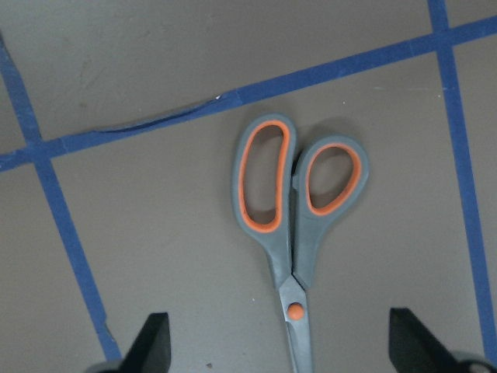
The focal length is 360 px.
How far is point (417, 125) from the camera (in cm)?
21.0
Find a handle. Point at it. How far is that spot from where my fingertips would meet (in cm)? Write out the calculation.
Where the fingertips would meet: at (276, 317), depth ~ 16.0 cm
Handle: at (272, 235), depth ~ 20.5 cm
Forward = object depth - fingertip depth = 20.5 - 16.0 = 4.5 cm
Right of the fingertips ~ 0.1 cm
Down from the fingertips ~ -3.1 cm
Straight-line distance = sqrt(forward**2 + right**2 + down**2) = sqrt(4.5**2 + 0.1**2 + (-3.1)**2) = 5.5 cm
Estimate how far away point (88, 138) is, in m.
0.201
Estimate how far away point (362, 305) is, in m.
0.227
